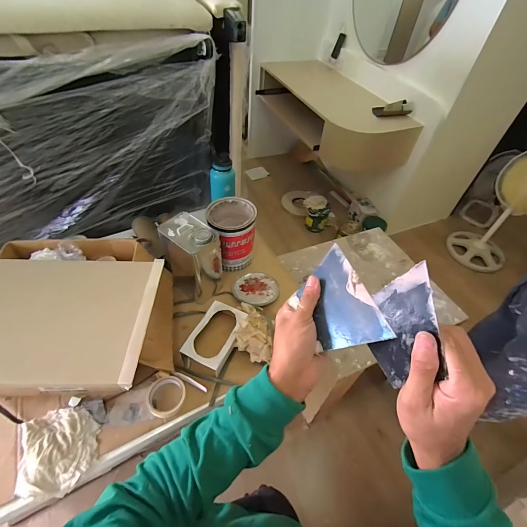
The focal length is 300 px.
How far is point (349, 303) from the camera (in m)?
0.38
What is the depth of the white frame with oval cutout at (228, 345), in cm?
85.3
